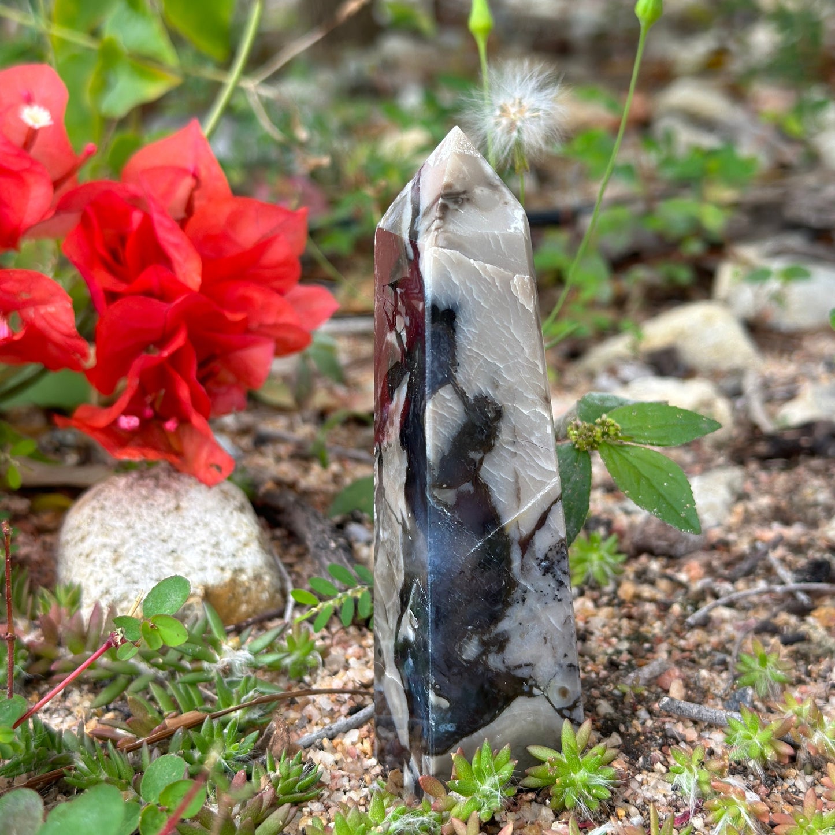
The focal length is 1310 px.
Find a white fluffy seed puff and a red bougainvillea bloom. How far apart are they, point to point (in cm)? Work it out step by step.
White fluffy seed puff: pixel (517, 114), depth ≈ 22.6 cm
Red bougainvillea bloom: pixel (159, 415), depth ≈ 24.3 cm
Offset across the image ≈ 8.3 cm
Depth offset = 24.3 - 22.6 = 1.7 cm
Total distance = √(offset across the image² + depth offset²) = √(8.3² + 1.7²) = 8.5 cm
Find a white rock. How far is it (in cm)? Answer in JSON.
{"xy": [168, 542], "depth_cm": 24.0}
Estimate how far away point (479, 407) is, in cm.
19.2
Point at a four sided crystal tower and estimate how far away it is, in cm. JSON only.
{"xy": [464, 478], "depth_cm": 19.2}
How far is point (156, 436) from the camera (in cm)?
24.1
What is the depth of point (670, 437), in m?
0.22
